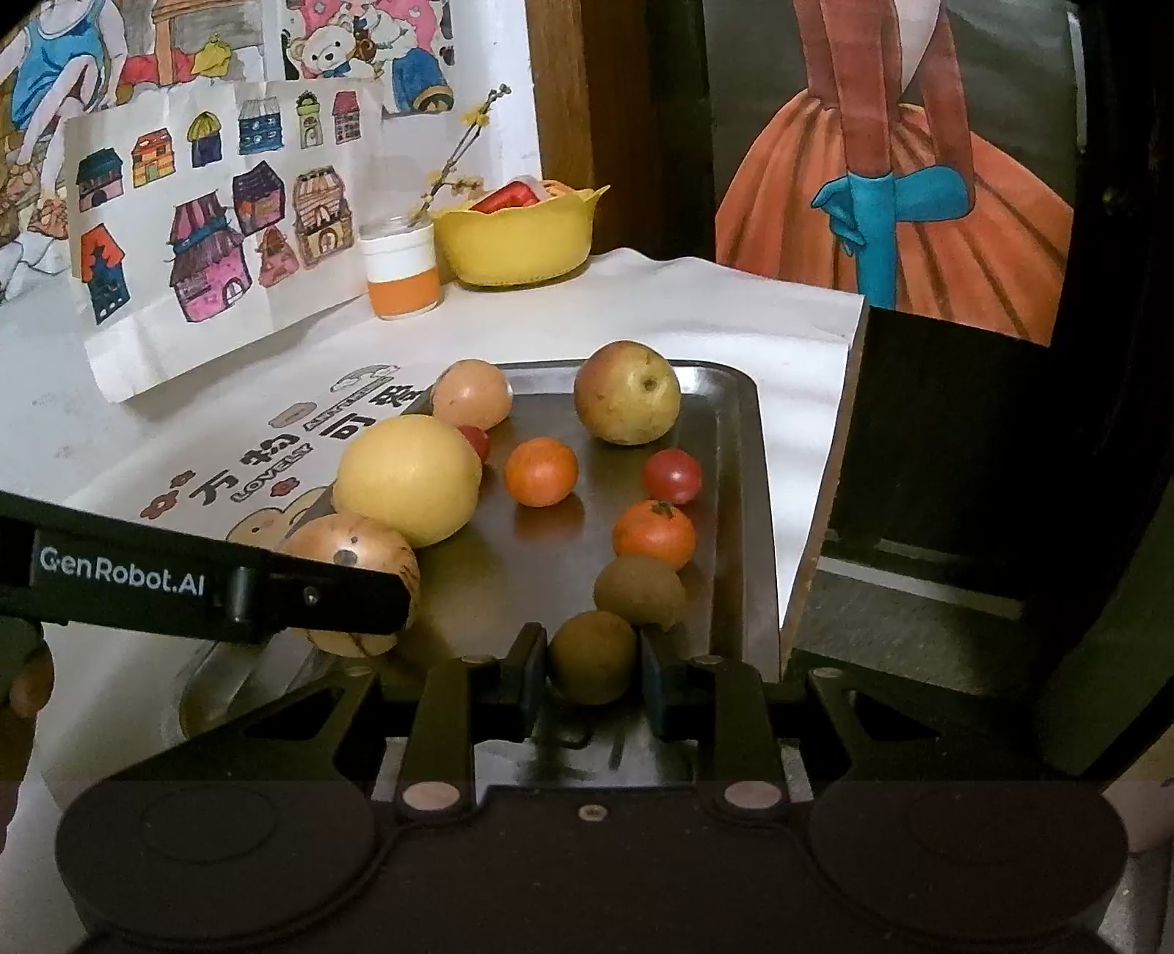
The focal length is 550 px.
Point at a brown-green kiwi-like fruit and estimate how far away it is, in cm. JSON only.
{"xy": [637, 588], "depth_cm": 15.4}
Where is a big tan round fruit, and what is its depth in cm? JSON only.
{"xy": [625, 389], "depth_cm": 25.0}
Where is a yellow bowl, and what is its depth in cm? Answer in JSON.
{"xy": [536, 243], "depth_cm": 53.6}
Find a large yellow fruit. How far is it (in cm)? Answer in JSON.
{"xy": [409, 475], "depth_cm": 20.2}
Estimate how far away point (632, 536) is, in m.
0.192
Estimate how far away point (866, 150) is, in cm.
62.3
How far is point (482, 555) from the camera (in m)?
0.226
